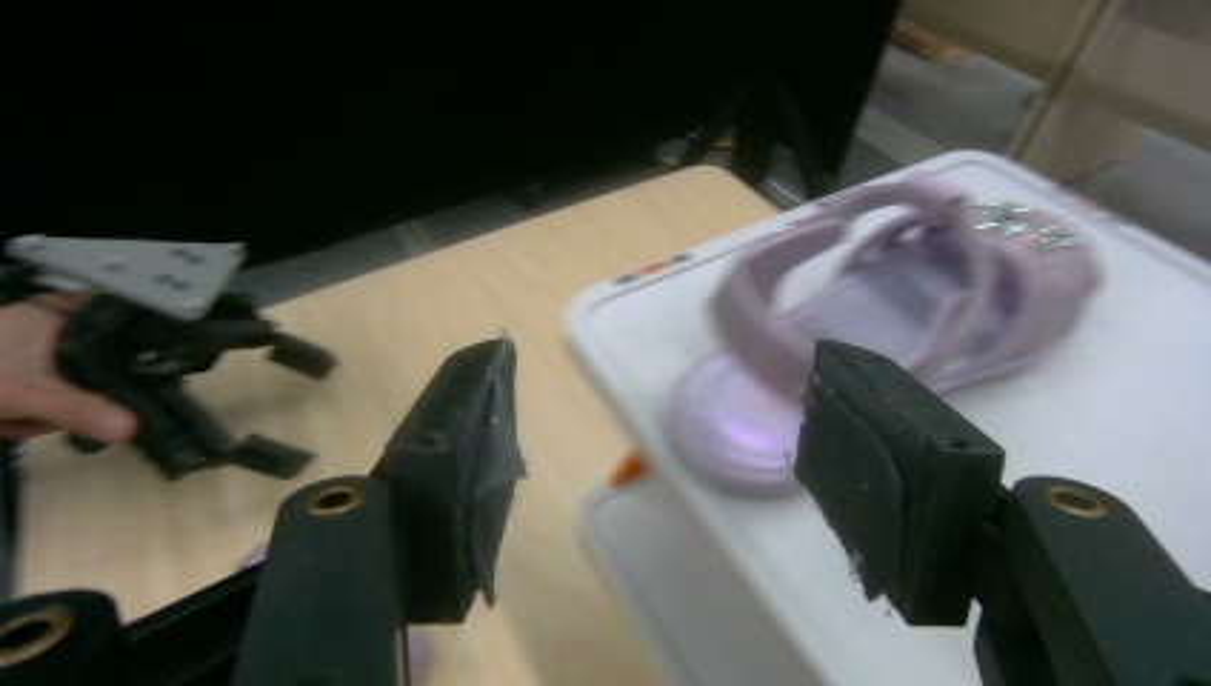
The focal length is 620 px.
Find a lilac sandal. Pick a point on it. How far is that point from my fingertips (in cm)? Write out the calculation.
Where the fingertips would meet: pixel (653, 379), depth: about 11.2 cm
Lilac sandal: pixel (935, 261), depth: about 24.2 cm
Forward = object depth - fingertip depth = 24.2 - 11.2 = 13.0 cm
Right of the fingertips: about 12.0 cm
Down from the fingertips: about -3.8 cm
Distance = sqrt(forward^2 + right^2 + down^2) = sqrt(13.0^2 + 12.0^2 + (-3.8)^2) = 18.1 cm
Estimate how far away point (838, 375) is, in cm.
8.9
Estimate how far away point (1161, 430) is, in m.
0.209
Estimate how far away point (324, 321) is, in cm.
47.5
